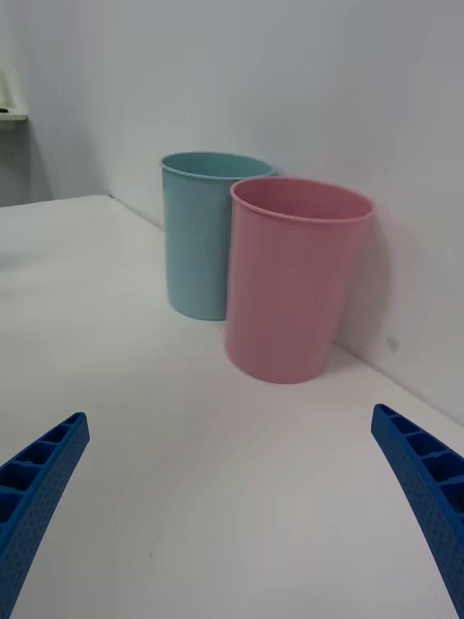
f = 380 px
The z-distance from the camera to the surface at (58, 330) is 553 mm.
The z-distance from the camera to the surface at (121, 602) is 283 mm.
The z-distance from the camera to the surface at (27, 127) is 1529 mm.
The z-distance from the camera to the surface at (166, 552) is 314 mm.
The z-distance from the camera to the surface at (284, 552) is 321 mm.
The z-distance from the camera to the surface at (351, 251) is 409 mm.
